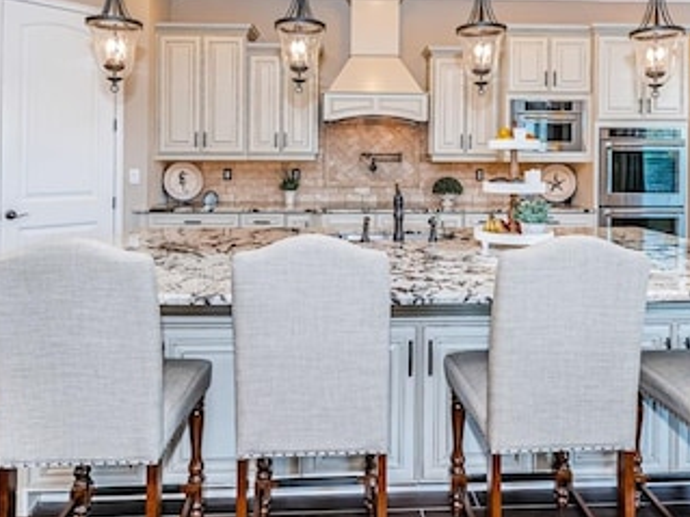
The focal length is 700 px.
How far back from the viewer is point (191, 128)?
5662 millimetres

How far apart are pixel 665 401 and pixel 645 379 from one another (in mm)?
114

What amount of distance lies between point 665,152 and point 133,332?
4.99 metres

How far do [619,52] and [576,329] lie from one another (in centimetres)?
440

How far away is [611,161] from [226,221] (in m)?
3.16

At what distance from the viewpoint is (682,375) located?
7.27ft

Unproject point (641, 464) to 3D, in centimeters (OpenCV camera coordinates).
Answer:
(110, 76, 262)

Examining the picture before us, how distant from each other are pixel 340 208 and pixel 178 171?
1444mm

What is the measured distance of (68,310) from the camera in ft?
5.91

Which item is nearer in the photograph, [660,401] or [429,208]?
[660,401]

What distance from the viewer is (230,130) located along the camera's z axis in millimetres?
5677

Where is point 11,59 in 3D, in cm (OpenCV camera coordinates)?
(-215, -130, 454)

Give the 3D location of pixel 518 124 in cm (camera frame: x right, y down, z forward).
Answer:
(143, -111, 563)

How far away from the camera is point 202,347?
8.27ft

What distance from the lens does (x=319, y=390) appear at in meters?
1.89

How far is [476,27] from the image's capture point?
3.03 meters

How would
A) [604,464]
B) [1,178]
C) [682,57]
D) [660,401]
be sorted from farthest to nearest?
[682,57] → [1,178] → [604,464] → [660,401]

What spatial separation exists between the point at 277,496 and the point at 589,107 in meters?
4.24

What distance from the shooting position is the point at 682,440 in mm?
2648

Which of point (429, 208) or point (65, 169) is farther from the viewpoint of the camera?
point (429, 208)

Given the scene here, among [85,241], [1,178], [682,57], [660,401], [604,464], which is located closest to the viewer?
[85,241]

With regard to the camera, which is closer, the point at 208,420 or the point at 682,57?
the point at 208,420

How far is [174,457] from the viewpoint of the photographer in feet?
8.51
